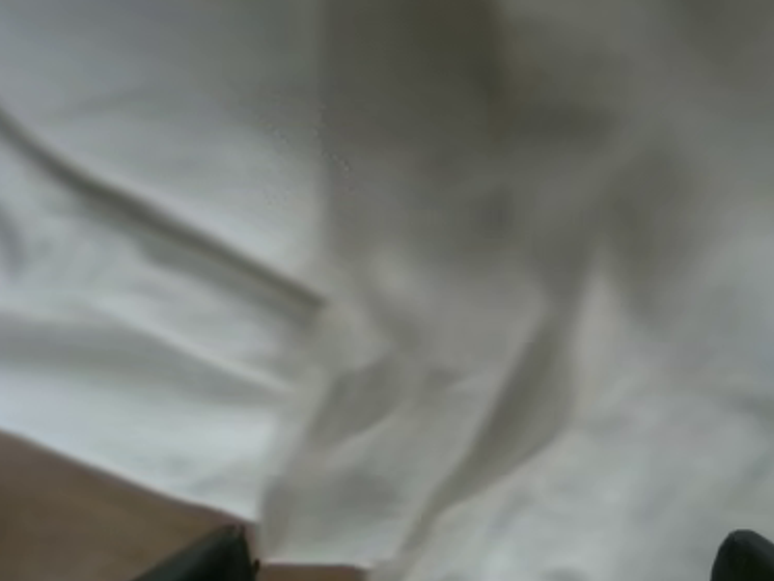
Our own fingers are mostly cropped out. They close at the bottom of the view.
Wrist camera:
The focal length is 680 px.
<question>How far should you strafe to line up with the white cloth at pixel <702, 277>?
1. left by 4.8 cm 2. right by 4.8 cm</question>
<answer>2</answer>
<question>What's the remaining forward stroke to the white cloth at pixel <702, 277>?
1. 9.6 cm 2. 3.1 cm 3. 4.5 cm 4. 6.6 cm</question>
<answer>4</answer>
